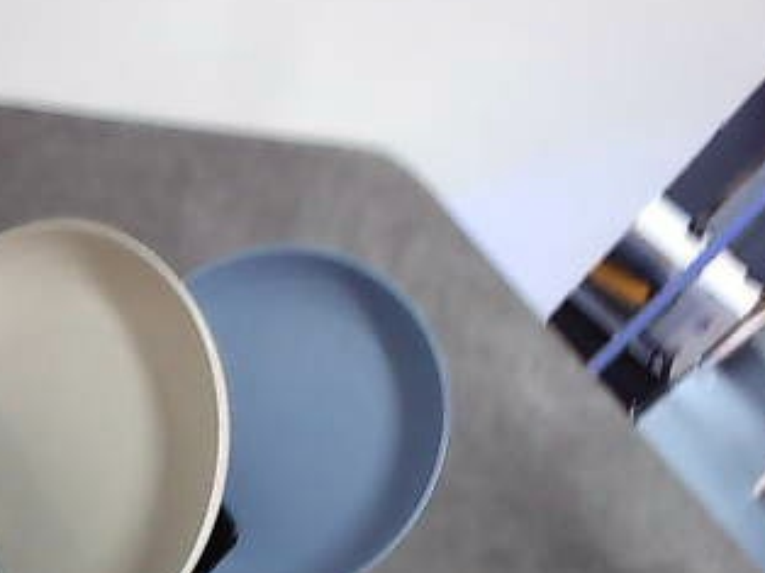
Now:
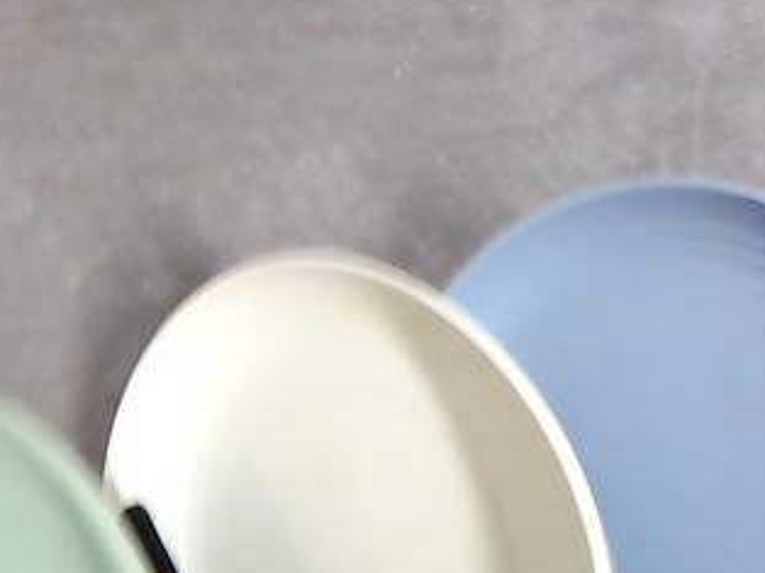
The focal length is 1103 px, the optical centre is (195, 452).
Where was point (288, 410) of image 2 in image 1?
[20, 347]
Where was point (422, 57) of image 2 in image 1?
[123, 227]
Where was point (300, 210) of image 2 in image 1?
hidden
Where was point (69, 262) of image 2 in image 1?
out of view
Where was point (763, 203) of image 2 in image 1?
[332, 258]
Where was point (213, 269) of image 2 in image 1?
out of view
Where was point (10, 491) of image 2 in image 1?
out of view
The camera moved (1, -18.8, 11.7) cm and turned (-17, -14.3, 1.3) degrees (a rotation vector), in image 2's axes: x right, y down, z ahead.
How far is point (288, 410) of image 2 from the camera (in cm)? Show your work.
Match in image 1: (20, 347)
Lens distortion: small
With the camera's turn undone = (20, 347) rotated by (17, 14.3, -1.3) degrees = (290, -1)
Shift in y = -1 − 410 = -411 px
Pixels from centre = -1 − 452 = -453 px
Depth = (focal length × move down − pixels from centre × move ahead) ÷ shift = (1103 × (-18.8) − (-453) × 11.7) ÷ (-411) = (-20736.4 − (-5300.1)) ÷ (-411) = -15436.3 ÷ (-411) = 37.6 cm
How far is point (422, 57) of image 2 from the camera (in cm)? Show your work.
Match in image 1: (123, 227)
Lens distortion: small
With the camera's turn undone = (123, 227) rotated by (17, 14.3, -1.3) degrees = (401, -157)
Shift in y = -157 − 57 = -214 px
Pixels from centre = -157 − 452 = -609 px
Depth = (focal length × move down − pixels from centre × move ahead) ÷ shift = (1103 × (-18.8) − (-609) × 11.7) ÷ (-214) = (-20736.4 − (-7125.3)) ÷ (-214) = -13611.1 ÷ (-214) = 63.6 cm
